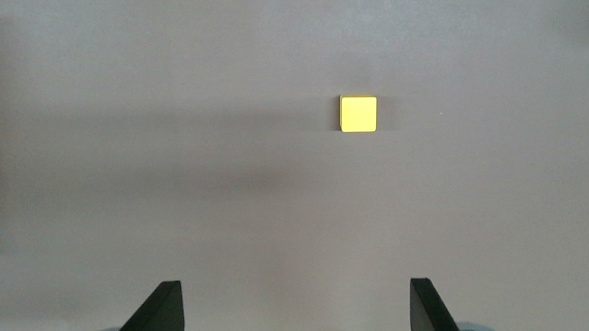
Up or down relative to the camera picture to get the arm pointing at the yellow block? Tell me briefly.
Up, in the image.
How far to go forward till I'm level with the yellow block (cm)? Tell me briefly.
39.8 centimeters forward.
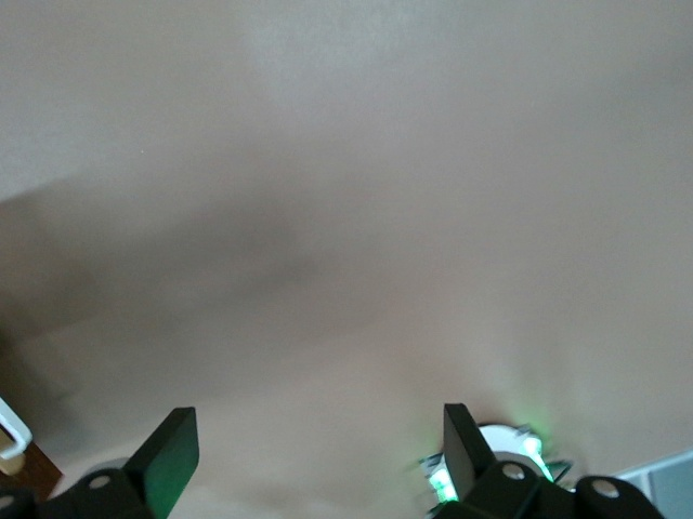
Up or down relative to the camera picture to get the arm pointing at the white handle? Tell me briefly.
Down, in the image.
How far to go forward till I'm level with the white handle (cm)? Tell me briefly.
25.2 centimeters forward.
